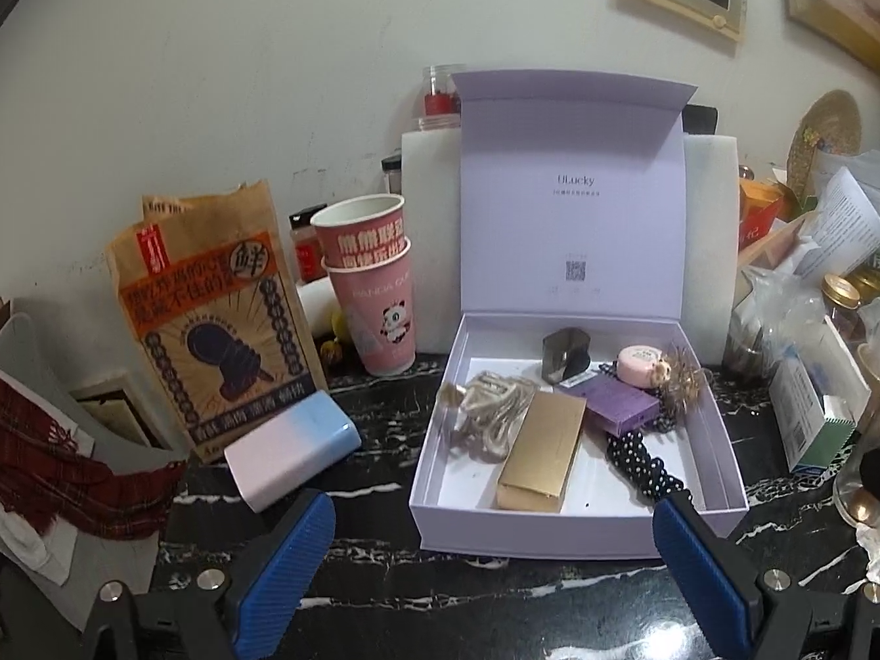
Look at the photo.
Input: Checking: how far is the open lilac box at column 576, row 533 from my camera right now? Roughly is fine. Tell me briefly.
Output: Somewhere near 9 inches.
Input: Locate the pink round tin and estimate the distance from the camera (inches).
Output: column 637, row 362, 14 inches
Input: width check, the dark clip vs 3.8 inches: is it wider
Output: no
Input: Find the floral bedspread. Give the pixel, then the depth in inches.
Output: I can't tell, because I don't see any floral bedspread.
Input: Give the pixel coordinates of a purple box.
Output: column 614, row 398
